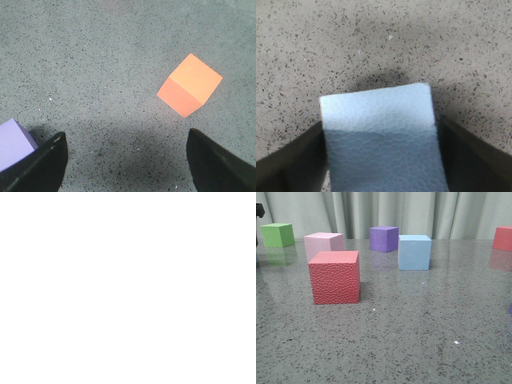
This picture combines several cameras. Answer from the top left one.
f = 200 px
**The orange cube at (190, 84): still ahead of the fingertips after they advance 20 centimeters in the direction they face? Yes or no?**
no

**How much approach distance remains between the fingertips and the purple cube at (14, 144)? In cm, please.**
roughly 7.5 centimeters

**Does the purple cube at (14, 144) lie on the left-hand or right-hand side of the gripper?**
left

